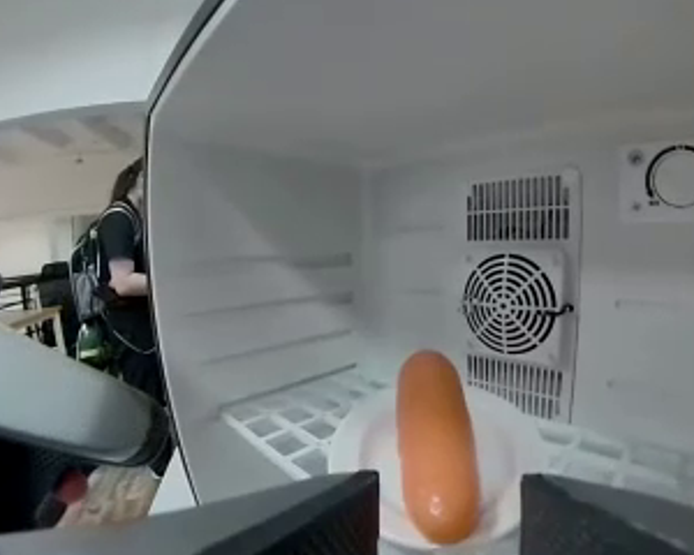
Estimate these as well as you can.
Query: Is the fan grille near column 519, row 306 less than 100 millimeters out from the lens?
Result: no
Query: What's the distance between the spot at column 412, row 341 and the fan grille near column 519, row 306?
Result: about 125 millimeters
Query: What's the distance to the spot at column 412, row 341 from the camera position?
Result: about 343 millimeters
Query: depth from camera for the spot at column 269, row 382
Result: about 322 millimeters
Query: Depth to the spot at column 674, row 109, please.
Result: about 147 millimeters
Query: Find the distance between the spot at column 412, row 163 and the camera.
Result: about 329 millimeters
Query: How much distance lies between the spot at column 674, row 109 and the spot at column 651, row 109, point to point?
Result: about 15 millimeters
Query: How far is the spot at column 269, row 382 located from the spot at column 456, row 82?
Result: about 285 millimeters
